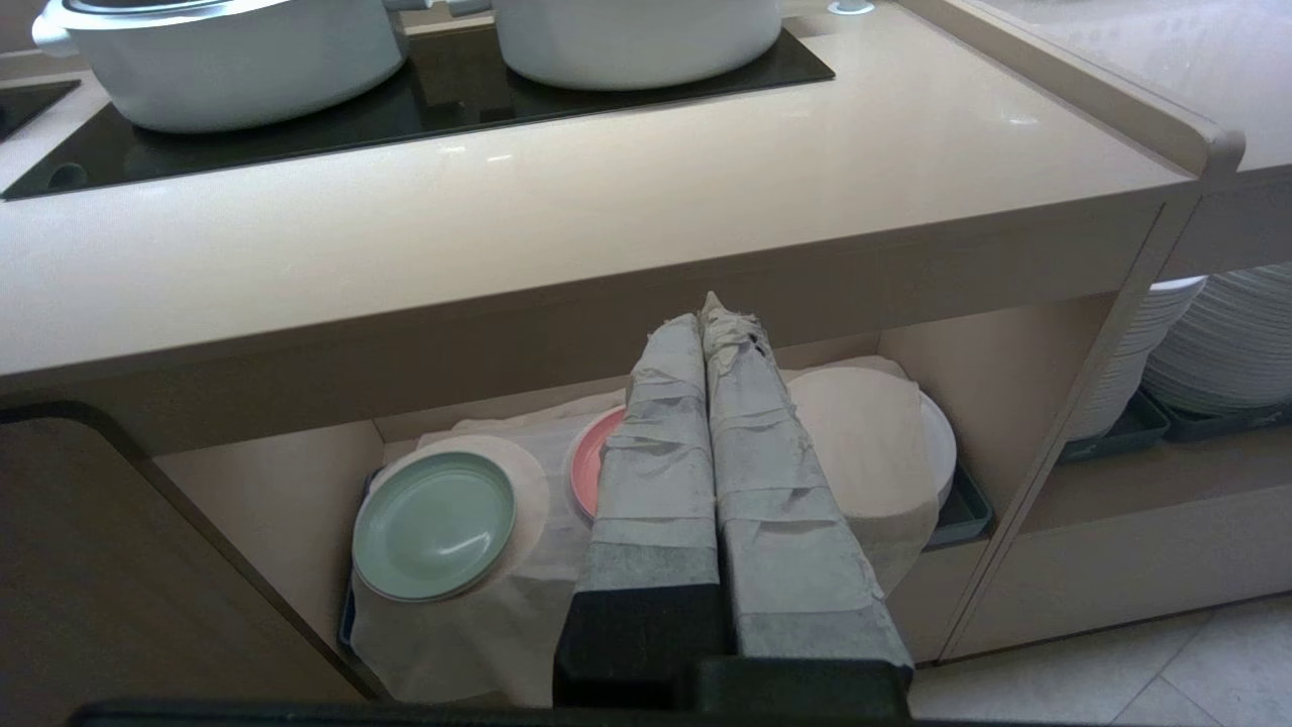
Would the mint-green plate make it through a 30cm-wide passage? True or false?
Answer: true
